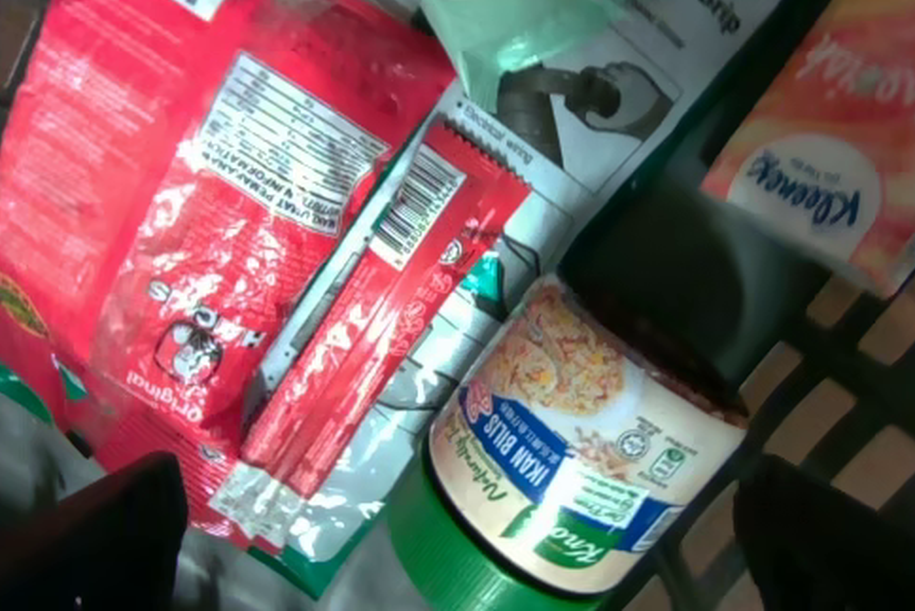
Q: Estimate the straight-line distance from the gripper tips to the red packet at x=458, y=201.
1. 2 in 2. 9 in 3. 6 in 4. 4 in
A: 4
Q: Quick one: fingertip distance to the green lid at x=458, y=579?
1. 2 in 2. 3 in
A: 2
